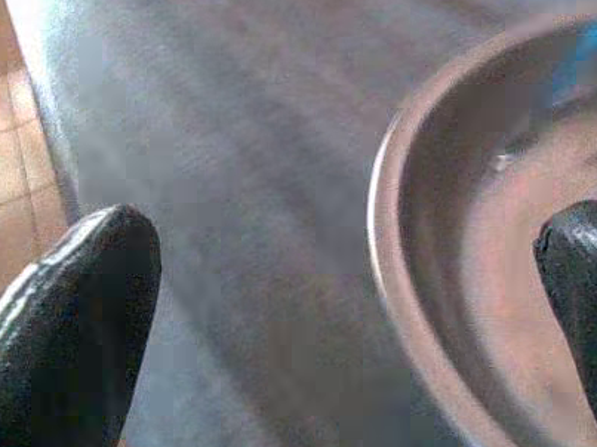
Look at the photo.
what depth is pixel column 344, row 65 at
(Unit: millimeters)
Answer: About 189 mm.
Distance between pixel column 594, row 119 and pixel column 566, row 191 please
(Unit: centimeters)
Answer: About 2.5 cm.
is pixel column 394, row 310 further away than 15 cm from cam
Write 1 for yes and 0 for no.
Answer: 0
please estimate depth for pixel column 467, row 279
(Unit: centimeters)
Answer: About 12.9 cm.
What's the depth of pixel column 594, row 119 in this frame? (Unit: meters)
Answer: About 0.154 m.
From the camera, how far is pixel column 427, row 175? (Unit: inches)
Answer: About 5.2 in.
